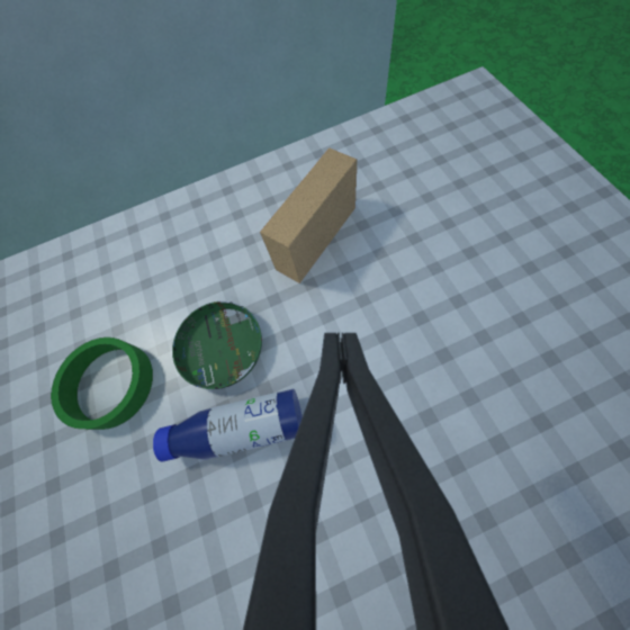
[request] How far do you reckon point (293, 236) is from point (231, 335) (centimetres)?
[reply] 12.7
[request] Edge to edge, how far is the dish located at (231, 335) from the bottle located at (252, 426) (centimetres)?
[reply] 1.8
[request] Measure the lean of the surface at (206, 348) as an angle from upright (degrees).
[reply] 90
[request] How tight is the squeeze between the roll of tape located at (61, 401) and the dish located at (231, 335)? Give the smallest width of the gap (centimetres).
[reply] 3.1
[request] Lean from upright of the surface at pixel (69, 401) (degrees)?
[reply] 0
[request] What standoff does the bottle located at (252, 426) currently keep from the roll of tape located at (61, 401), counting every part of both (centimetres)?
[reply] 4.3
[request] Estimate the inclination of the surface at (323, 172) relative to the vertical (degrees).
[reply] 90
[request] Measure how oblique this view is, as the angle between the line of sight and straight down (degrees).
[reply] 22
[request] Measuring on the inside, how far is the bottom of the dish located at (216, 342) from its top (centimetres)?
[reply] 1.4
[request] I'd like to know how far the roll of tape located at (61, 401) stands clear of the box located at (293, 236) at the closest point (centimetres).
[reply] 17.0
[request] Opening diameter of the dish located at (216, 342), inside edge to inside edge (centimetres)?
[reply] 9.1
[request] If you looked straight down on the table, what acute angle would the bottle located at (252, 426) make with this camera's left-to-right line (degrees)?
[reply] 12
